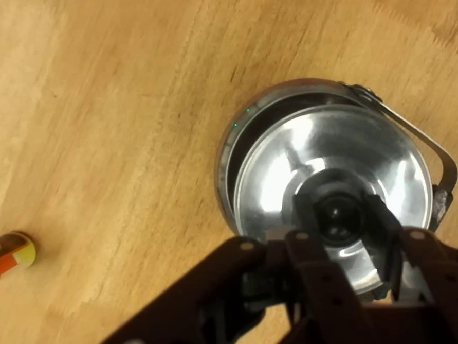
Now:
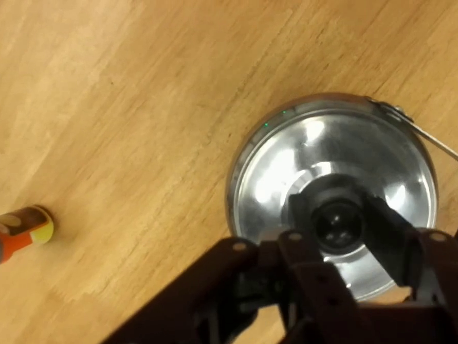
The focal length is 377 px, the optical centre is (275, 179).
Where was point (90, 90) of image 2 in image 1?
[36, 108]
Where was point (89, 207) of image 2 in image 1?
[65, 219]
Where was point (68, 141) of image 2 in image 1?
[28, 162]
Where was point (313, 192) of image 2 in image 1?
moved
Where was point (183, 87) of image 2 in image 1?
[124, 83]
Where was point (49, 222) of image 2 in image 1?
[29, 243]
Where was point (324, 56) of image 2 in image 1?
[244, 21]
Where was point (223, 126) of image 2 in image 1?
[171, 109]
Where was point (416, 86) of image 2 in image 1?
[334, 28]
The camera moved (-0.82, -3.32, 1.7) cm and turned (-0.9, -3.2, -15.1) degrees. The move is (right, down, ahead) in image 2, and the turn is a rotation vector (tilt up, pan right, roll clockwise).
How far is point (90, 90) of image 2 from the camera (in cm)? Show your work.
In image 1: (36, 108)
Lens distortion: small
With the camera's turn undone = (36, 108) rotated by (0.9, 3.2, 15.1) degrees = (90, 49)
Disparity in y = 49 - 90 = -41 px
Pixels from centre = 49 - 179 = -130 px
Depth = (focal length * move down - pixels from centre * move ahead) / disparity = (377 * (-3.32) - (-130) * 1.7) / (-41) = (-1251.64 - (-221)) / (-41) = -1030.64 / (-41) = 25.1 cm
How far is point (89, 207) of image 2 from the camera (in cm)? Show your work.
In image 1: (65, 219)
Lens distortion: small
With the camera's turn undone = (65, 219) rotated by (0.9, 3.2, 15.1) degrees = (89, 160)
Disparity in y = 160 - 207 = -47 px
Pixels from centre = 160 - 179 = -19 px
Depth = (focal length * move down - pixels from centre * move ahead) / disparity = (377 * (-3.32) - (-19) * 1.7) / (-47) = (-1251.64 - (-32.3)) / (-47) = -1219.34 / (-47) = 25.9 cm
